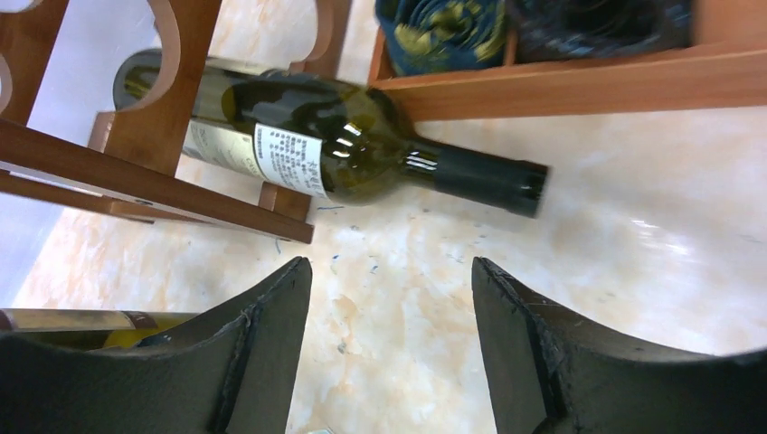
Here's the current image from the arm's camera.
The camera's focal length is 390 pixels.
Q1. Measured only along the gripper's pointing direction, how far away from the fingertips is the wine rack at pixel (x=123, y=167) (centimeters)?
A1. approx. 5.2 centimeters

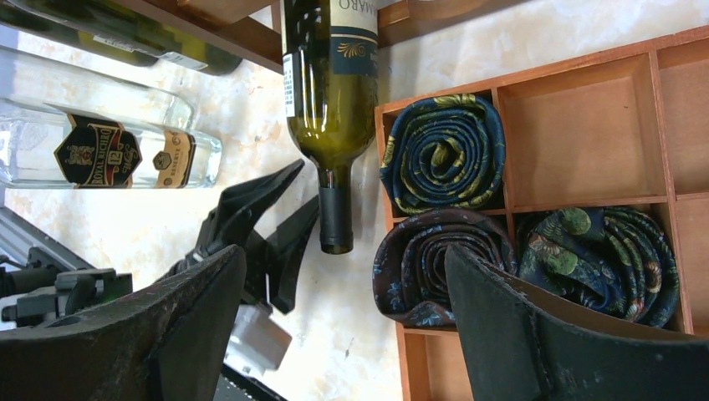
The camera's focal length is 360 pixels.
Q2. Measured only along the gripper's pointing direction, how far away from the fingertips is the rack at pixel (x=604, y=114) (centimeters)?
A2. approx. 12.4 centimeters

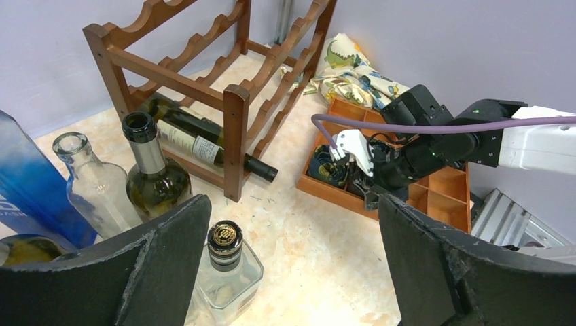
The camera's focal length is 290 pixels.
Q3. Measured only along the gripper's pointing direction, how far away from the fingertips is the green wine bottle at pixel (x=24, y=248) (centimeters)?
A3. approx. 3.3 centimeters

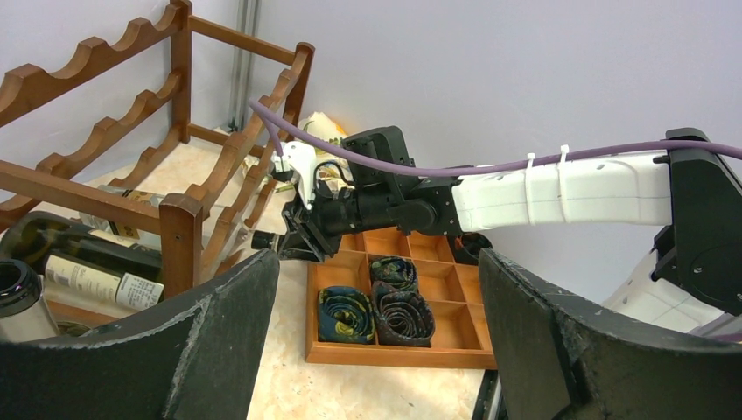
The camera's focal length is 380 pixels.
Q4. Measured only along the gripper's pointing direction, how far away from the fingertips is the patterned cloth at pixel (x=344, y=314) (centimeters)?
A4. approx. 15.3 centimeters

